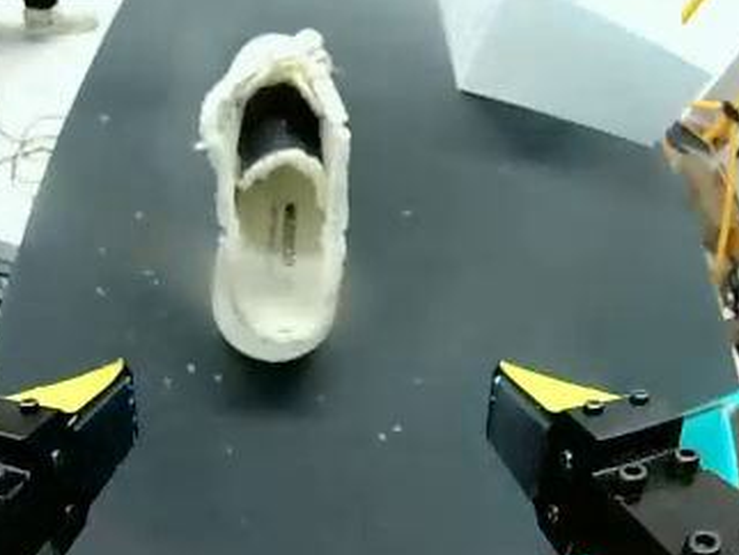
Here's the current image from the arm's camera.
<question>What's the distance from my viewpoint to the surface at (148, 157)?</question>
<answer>13.3 inches</answer>
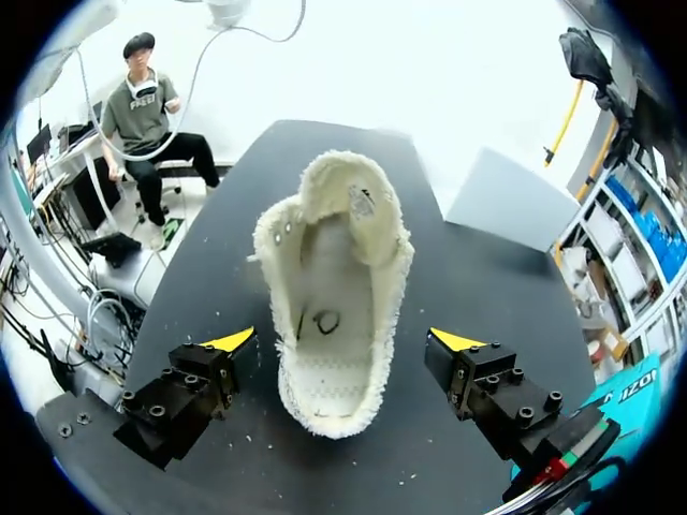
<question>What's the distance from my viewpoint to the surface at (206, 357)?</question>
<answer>2.6 inches</answer>
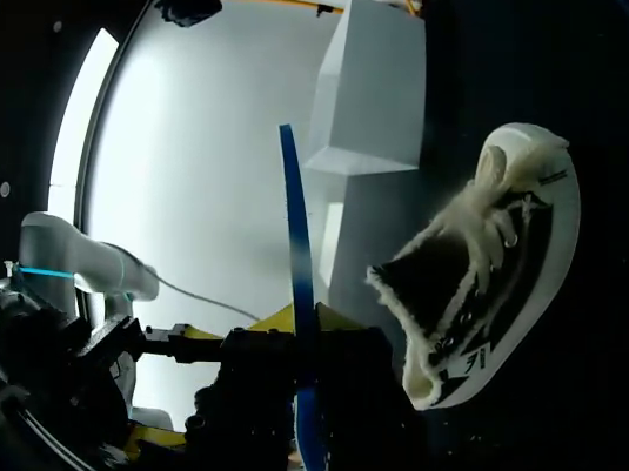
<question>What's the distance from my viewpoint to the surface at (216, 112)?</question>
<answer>54.2 inches</answer>
